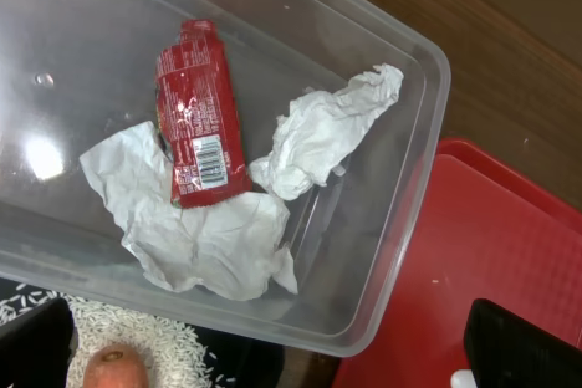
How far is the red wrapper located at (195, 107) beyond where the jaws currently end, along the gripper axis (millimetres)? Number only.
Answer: 172
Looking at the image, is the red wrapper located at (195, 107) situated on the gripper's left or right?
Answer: left
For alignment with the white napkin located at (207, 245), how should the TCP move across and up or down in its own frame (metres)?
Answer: 0.04 left, then 0.08 down
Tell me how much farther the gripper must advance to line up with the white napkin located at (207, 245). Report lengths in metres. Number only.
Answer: 0.14
